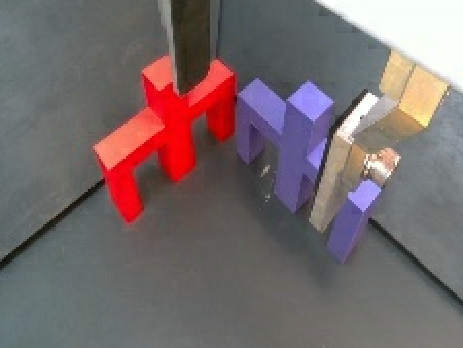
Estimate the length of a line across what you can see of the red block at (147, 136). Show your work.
Physical span: about 15.7 cm
Edges: (103, 175), (226, 69)
Span in the image = sqrt((226 - 103)^2 + (175 - 69)^2) = 162 px
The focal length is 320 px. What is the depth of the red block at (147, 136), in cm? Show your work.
Distance = focal length * physical span / span in the image = 320 * 15.7 / 162 = 31.0 cm
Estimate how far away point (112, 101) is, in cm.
37.0
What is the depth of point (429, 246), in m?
0.316
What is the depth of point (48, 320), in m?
0.299
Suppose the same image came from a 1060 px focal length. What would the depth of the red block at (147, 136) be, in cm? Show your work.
Distance = focal length * physical span / span in the image = 1060 * 15.7 / 162 = 102.7 cm
